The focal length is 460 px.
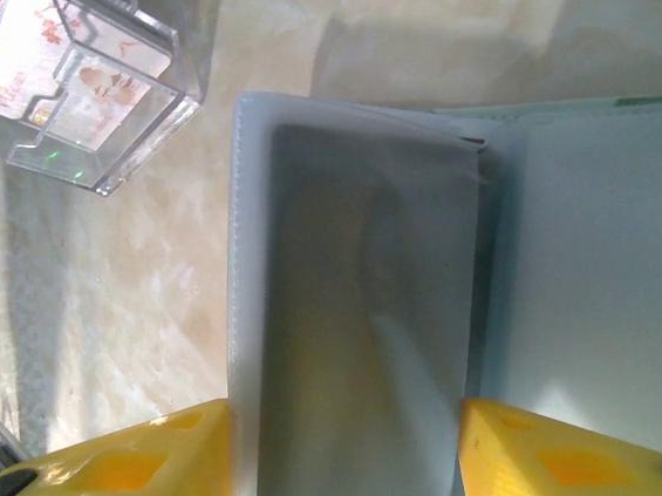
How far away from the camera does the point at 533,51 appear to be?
0.338 feet

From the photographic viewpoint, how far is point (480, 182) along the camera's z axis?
108 mm

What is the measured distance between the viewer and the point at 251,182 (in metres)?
0.083

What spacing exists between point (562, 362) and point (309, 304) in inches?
2.47

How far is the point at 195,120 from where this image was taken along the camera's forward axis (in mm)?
195

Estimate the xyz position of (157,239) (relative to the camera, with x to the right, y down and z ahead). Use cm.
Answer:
(-8.4, -0.4, 22.7)

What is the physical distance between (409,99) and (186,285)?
13.6 centimetres

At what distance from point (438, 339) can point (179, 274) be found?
0.152 m

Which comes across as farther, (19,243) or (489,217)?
(19,243)

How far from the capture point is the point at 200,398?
0.705 ft

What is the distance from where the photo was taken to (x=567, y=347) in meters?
0.104

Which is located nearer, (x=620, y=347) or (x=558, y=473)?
(x=558, y=473)

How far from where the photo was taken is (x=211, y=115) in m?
0.188

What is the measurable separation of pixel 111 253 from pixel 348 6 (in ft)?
0.640

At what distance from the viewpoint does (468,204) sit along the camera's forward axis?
0.316ft

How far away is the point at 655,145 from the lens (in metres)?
0.088

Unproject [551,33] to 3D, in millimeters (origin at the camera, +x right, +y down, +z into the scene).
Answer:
(49, -48, 100)

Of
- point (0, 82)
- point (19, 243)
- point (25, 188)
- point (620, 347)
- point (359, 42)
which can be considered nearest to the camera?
point (620, 347)

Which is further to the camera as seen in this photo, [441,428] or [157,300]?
[157,300]

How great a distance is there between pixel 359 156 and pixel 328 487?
6.5cm

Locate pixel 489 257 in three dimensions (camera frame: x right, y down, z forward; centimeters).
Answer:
(3.9, 0.2, 11.2)

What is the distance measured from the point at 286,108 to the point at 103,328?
246 mm

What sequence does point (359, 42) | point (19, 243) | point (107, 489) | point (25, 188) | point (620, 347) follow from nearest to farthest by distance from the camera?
1. point (107, 489)
2. point (620, 347)
3. point (359, 42)
4. point (25, 188)
5. point (19, 243)
